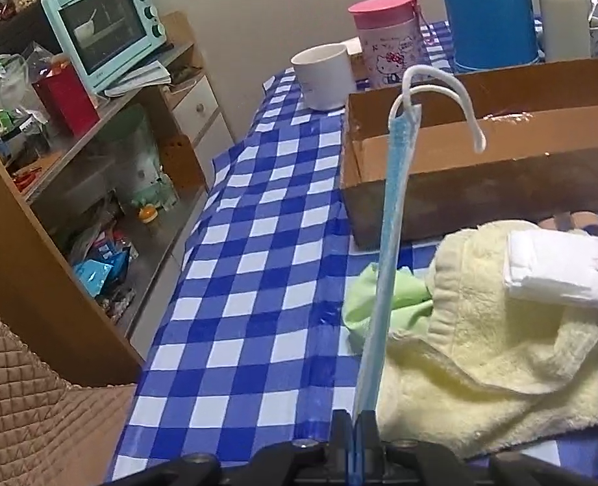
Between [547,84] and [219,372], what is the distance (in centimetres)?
47.8

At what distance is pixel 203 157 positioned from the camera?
137.1cm

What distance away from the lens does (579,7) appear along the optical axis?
0.503m

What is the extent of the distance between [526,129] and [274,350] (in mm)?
374

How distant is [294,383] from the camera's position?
0.330 m

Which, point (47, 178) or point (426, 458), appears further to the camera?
point (47, 178)

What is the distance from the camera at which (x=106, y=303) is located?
92.3 cm

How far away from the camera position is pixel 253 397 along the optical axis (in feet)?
1.095

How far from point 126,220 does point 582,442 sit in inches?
47.83

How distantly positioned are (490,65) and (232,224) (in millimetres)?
413

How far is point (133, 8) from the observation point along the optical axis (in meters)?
1.230

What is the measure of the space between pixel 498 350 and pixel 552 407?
48 mm

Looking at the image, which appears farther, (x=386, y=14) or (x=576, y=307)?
(x=386, y=14)

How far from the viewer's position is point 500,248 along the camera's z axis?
0.289m

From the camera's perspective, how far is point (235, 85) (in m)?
1.492

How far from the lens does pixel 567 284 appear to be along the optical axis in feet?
0.722

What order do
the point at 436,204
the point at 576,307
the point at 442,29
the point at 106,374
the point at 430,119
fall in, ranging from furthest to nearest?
the point at 106,374, the point at 442,29, the point at 430,119, the point at 436,204, the point at 576,307

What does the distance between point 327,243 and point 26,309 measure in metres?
0.704

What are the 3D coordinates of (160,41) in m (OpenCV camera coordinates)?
(-0.422, -0.608, 1.330)

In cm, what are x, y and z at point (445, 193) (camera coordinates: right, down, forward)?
(11.6, -4.2, 37.5)

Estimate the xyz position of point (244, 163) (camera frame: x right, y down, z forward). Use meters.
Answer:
(-0.072, -0.105, 0.630)

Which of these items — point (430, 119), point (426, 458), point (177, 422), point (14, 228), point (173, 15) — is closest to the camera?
point (426, 458)

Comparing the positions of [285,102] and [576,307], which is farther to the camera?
[285,102]
